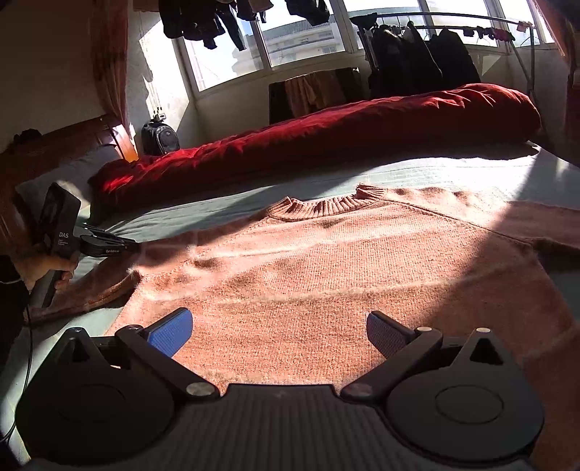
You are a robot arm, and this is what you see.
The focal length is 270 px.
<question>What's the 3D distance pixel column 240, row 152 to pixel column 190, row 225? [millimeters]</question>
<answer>roughly 320 mm</answer>
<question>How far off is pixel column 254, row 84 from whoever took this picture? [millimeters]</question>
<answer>I'd estimate 2134 mm.</answer>
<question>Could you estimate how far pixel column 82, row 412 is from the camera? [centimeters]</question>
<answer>It's about 3.8 cm away.</answer>
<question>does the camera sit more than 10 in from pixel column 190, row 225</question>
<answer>yes</answer>
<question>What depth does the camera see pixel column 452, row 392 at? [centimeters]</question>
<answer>Estimated at 4.8 cm.</answer>
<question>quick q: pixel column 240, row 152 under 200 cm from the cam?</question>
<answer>yes</answer>
